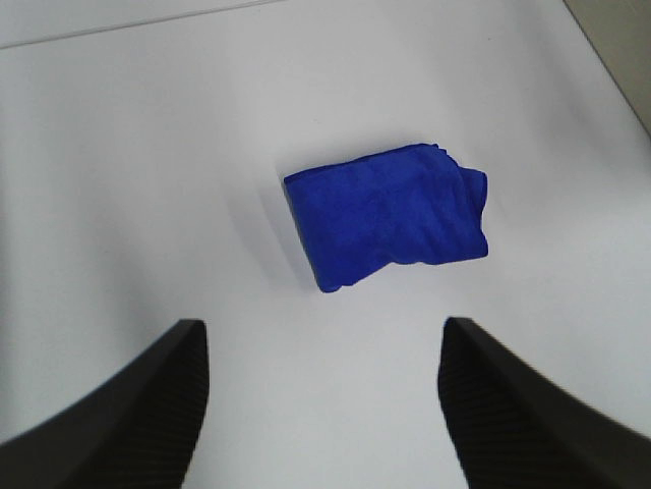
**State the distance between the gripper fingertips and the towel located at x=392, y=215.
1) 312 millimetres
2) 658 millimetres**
1

